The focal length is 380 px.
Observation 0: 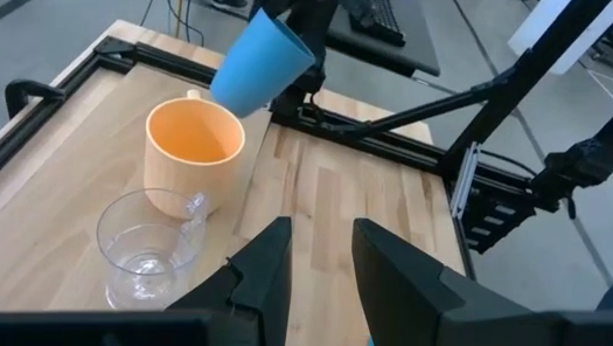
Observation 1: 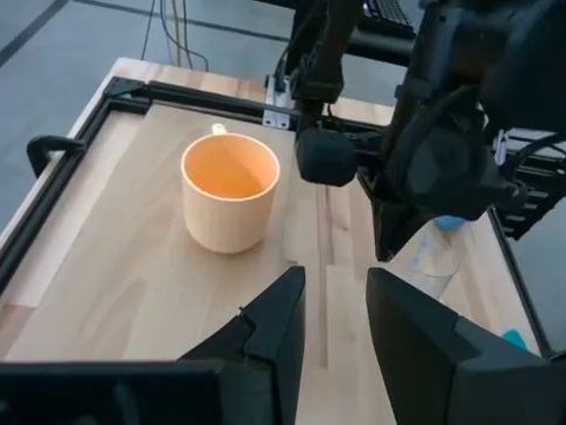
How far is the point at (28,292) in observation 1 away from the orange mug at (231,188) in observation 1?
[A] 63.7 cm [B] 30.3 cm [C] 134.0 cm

B

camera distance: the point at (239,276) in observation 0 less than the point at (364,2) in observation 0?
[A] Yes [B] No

A

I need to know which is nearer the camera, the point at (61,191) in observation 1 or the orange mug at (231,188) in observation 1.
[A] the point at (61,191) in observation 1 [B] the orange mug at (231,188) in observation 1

B

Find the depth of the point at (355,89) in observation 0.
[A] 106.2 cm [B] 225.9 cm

B

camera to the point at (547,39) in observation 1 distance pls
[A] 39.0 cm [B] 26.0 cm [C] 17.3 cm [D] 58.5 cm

C

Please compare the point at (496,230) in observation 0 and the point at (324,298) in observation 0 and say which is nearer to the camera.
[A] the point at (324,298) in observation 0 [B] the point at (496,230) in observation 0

A

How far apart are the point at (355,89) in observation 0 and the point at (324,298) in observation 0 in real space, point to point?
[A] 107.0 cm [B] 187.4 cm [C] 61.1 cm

B

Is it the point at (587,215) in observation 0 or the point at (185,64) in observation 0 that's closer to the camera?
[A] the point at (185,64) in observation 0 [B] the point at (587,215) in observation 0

A

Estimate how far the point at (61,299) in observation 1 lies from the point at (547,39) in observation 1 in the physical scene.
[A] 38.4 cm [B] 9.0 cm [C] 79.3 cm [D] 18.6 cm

A

